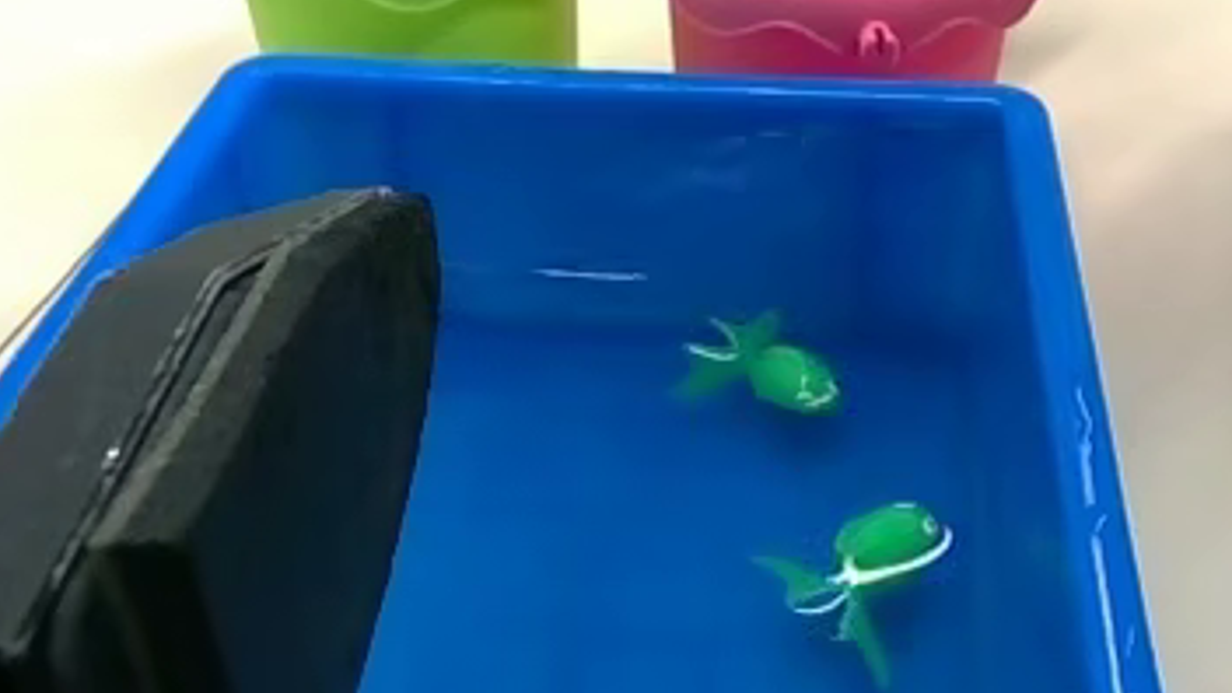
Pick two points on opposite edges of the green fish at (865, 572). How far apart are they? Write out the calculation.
Real span ≈ 2.8 cm
Opposite edges: (831, 612), (922, 510)
Span in the image = √((922 − 831)² + (612 − 510)²) = 137 px
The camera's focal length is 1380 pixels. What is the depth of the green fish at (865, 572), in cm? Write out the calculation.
Depth = focal length × real span / span in the image = 1380 × 2.8 / 137 = 28.2 cm
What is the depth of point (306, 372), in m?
0.070
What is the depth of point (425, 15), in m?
0.362
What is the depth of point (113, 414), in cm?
6.3
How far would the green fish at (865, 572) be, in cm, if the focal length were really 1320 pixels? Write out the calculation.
Depth = focal length × real span / span in the image = 1320 × 2.8 / 137 = 27.0 cm
